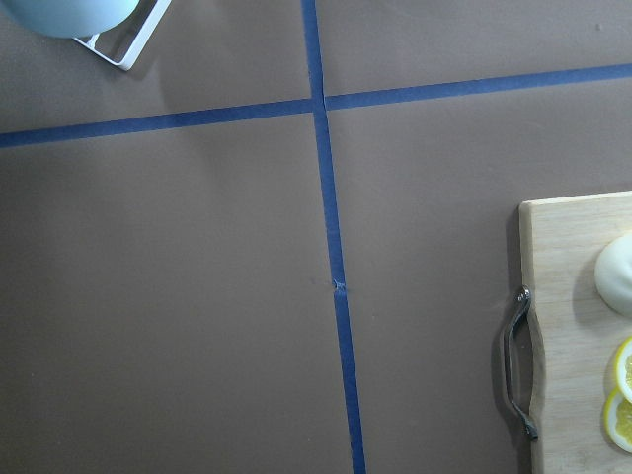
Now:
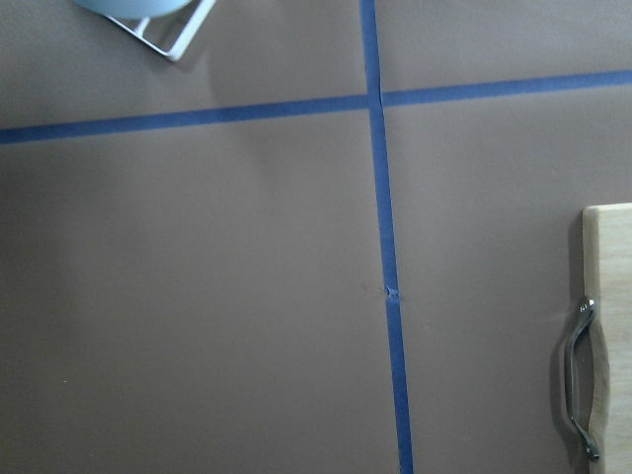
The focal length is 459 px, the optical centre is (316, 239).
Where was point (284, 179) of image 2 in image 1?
[235, 180]
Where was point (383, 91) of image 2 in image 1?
[326, 95]
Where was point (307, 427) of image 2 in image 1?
[263, 414]
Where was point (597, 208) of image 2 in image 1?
[531, 203]
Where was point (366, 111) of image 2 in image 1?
[311, 114]
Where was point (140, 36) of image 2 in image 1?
[92, 47]
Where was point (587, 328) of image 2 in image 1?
[524, 316]
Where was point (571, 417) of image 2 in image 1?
[511, 400]
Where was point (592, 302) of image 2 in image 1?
[527, 292]
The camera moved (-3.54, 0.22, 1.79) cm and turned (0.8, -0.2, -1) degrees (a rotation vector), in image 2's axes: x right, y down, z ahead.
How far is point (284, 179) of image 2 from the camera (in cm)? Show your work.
Match in image 1: (235, 180)
Lens distortion: small
Without the rotation = (235, 180) rotated by (-0.8, 0.2, 1) degrees = (238, 185)
Disparity in x = 238 - 284 = -46 px
Pixels from centre = 238 - 316 = -78 px
Depth = (focal length * move right - pixels from centre * move ahead) / disparity = (459 * (-3.54) - (-78) * 1.79) / (-46) = (-1624.86 - (-139.62)) / (-46) = -1485.24 / (-46) = 32.3 cm
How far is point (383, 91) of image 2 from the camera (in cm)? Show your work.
Match in image 1: (326, 95)
Lens distortion: small
Without the rotation = (326, 95) rotated by (-0.8, 0.2, 1) degrees = (330, 102)
Disparity in x = 330 - 383 = -53 px
Pixels from centre = 330 - 316 = 14 px
Depth = (focal length * move right - pixels from centre * move ahead) / disparity = (459 * (-3.54) - 14 * 1.79) / (-53) = (-1624.86 - 25.06) / (-53) = -1649.92 / (-53) = 31.1 cm
